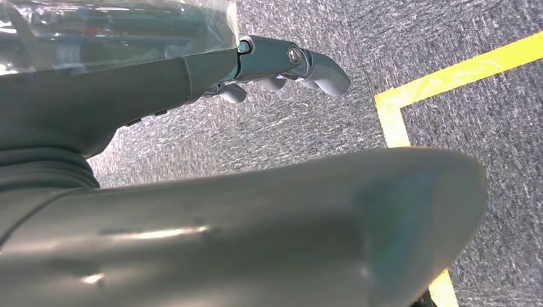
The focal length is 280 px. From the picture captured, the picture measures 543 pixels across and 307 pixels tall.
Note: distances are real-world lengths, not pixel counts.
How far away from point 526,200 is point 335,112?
300mm

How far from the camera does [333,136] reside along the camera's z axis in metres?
0.509

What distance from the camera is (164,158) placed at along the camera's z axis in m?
0.741

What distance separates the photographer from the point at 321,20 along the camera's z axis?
50.6cm

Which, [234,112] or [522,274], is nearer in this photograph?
[522,274]

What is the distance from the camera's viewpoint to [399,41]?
0.444 meters

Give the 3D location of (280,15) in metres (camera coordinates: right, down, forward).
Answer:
(0.016, -0.272, 0.547)

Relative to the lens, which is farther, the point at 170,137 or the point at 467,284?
the point at 170,137

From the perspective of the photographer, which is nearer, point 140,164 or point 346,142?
point 346,142

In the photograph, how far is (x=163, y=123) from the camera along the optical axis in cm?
73.5

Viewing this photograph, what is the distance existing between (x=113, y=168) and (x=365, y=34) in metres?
0.810

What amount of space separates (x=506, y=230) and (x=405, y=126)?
20.1 centimetres

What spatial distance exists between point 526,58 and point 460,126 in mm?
118

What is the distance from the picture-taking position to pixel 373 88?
0.469 m

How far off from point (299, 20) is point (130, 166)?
633 millimetres

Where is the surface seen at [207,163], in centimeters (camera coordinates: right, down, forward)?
(-15.4, 2.9, 66.4)

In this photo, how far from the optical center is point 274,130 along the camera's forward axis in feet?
1.867

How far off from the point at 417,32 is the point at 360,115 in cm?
15.4

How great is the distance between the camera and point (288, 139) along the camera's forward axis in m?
0.555

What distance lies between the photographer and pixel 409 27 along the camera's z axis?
0.437 m

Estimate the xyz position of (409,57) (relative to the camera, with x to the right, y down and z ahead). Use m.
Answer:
(0.220, -0.150, 0.439)
